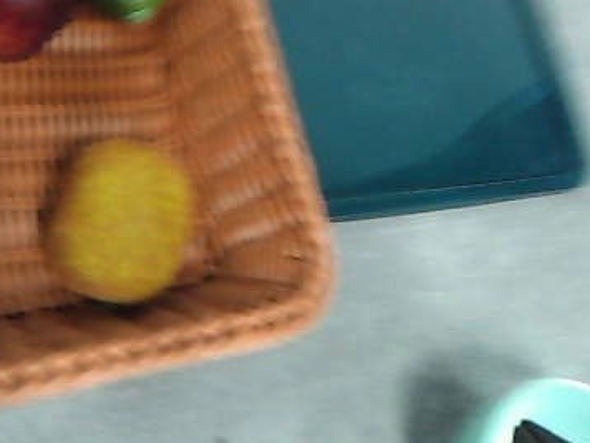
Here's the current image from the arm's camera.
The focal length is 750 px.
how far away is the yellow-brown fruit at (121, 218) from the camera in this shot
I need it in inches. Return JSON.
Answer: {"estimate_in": 11.6}
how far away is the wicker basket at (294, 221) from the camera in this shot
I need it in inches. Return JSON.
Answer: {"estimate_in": 13.0}
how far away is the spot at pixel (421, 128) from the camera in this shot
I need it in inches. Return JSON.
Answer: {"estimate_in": 18.2}
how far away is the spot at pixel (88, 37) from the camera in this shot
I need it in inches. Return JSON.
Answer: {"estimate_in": 14.4}
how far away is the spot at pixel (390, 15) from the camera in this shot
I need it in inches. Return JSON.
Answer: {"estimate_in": 18.8}
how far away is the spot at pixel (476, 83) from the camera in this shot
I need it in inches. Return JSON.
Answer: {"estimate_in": 19.5}
